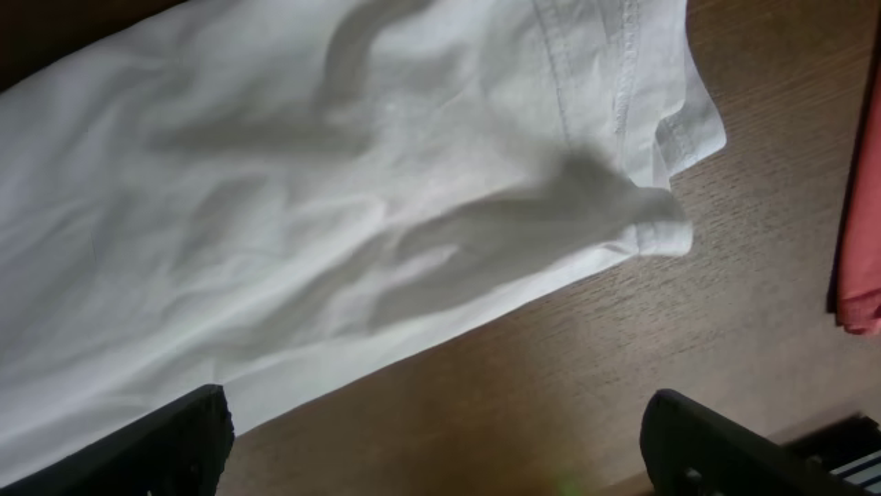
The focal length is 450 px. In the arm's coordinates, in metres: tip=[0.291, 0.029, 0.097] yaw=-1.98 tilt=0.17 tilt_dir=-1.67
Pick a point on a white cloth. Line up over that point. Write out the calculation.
White cloth: pixel (313, 177)
Where the gripper would land: (398, 238)
Gap right in the picture ~ -0.033 m
Gap up in the picture ~ 0.027 m
Picture right, in the arm's axes = (cos(yaw), sin(yaw)) = (cos(-1.98), sin(-1.98)) = (-0.398, -0.917)
Picture up, in the arm's axes = (-sin(yaw), cos(yaw)) = (0.917, -0.398)
Move = gap right * picture right + gap up * picture up = -0.033 * (-0.398, -0.917) + 0.027 * (0.917, -0.398) = (0.038, 0.020) m
New position = tip + move = (0.291, 0.029) + (0.038, 0.020) = (0.329, 0.049) m
Distance to move = sqrt(0.038**2 + 0.020**2) = 0.043 m
Lined up before the move (within 0.02 m)? 0.043 >= 0.02, so no
